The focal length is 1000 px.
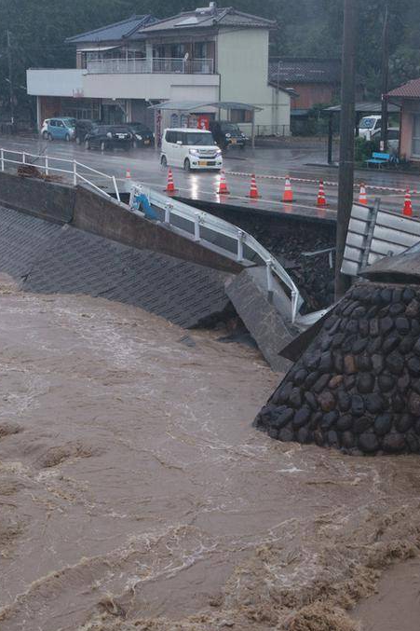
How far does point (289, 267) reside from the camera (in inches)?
801

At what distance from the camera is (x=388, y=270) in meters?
12.8

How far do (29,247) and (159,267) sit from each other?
632 cm

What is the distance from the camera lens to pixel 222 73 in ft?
165

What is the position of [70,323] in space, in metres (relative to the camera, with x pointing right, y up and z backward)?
(-2.78, -0.17, -19.83)

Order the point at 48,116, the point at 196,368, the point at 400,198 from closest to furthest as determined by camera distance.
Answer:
the point at 196,368 < the point at 400,198 < the point at 48,116

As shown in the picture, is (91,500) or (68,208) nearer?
(91,500)

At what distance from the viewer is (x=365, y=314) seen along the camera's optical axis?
41.6ft

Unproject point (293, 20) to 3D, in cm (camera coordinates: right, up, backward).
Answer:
(650, 2290, -7814)

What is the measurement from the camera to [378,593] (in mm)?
9071

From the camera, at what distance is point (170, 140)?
3592 centimetres

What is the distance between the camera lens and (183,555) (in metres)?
9.76

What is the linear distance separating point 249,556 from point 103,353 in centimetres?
833

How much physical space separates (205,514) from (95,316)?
33.3 feet

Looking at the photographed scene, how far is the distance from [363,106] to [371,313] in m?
27.3

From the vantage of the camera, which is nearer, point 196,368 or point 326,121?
point 196,368

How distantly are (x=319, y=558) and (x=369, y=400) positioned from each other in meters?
3.03

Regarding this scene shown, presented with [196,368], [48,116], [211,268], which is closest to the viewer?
[196,368]

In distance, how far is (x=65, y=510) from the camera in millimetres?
10803

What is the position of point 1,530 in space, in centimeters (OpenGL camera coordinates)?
(-216, -223, -1028)

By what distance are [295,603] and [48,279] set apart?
15.9m

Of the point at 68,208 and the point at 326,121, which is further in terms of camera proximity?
the point at 326,121

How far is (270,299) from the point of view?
57.2 ft
